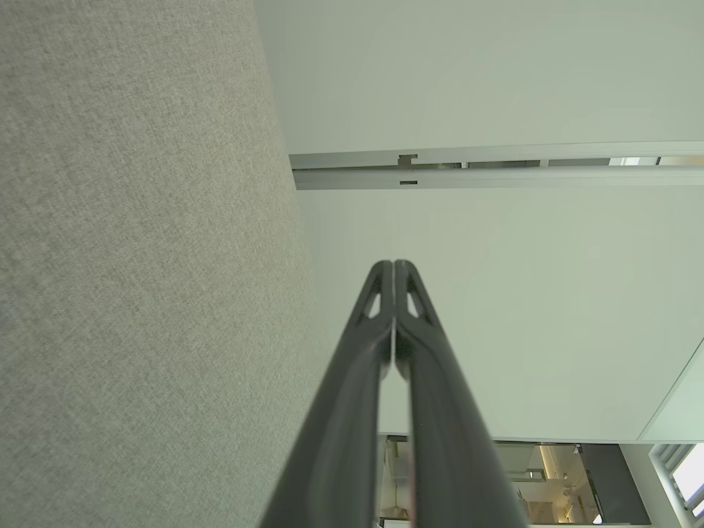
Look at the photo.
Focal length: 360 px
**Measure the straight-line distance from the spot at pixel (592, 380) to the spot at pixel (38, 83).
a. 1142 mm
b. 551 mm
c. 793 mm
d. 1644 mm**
a.

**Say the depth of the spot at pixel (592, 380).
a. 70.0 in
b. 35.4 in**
b.

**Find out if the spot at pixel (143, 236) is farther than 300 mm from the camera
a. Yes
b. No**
b.

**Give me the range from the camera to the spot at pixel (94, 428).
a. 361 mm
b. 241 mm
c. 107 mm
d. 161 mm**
d.

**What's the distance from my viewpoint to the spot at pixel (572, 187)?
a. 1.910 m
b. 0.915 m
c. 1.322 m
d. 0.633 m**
d.

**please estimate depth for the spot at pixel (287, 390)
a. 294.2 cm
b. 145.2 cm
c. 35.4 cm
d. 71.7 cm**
c.

